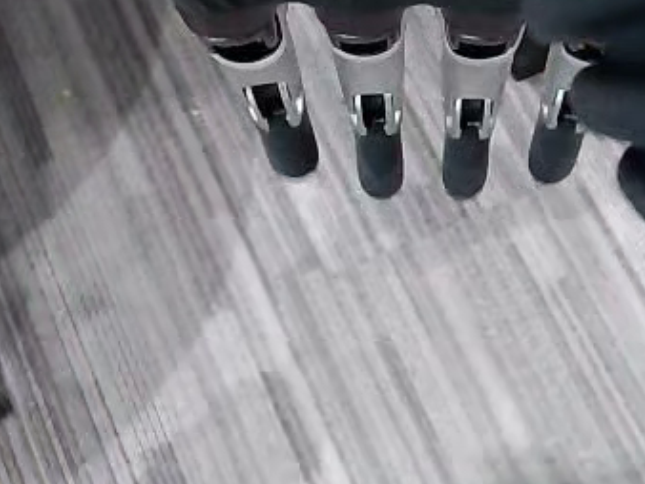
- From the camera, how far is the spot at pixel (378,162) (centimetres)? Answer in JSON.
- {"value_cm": 19.7}
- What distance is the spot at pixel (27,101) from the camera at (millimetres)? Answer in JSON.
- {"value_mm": 704}
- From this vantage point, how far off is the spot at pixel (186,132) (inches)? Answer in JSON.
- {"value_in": 26.3}
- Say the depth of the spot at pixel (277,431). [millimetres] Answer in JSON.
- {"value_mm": 565}
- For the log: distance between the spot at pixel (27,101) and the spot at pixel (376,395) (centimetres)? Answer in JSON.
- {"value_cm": 47.6}
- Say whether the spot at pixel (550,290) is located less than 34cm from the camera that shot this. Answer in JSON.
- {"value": false}
